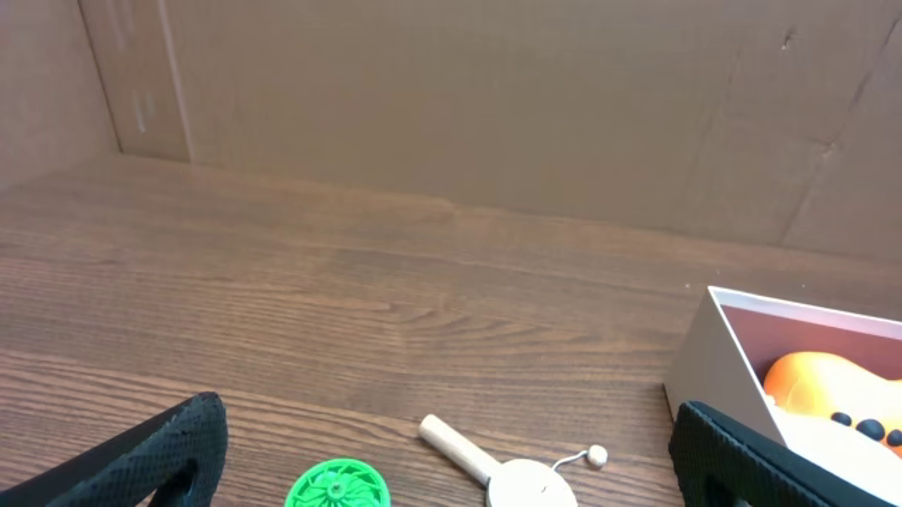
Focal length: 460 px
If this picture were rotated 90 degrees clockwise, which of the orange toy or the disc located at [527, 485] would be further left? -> the disc
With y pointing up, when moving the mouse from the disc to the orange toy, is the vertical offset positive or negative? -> positive
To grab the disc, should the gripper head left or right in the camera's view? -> right
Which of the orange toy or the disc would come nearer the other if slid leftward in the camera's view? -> the orange toy
